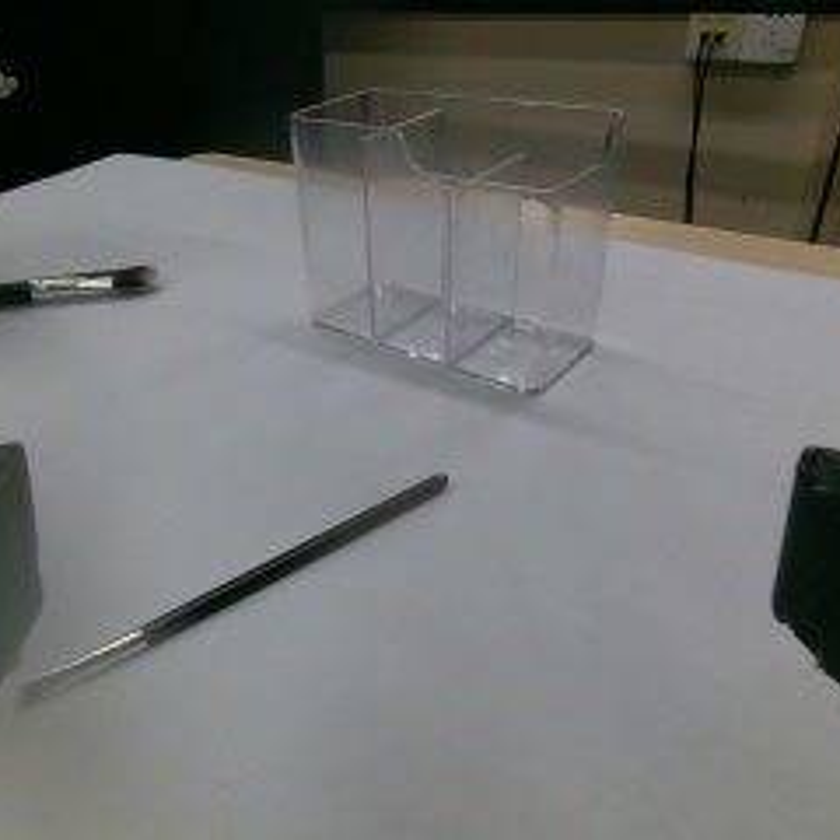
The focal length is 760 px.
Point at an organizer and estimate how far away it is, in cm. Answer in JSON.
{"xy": [456, 183], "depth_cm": 28.5}
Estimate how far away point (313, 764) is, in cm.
18.4
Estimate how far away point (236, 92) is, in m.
1.239
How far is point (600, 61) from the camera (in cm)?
140.1
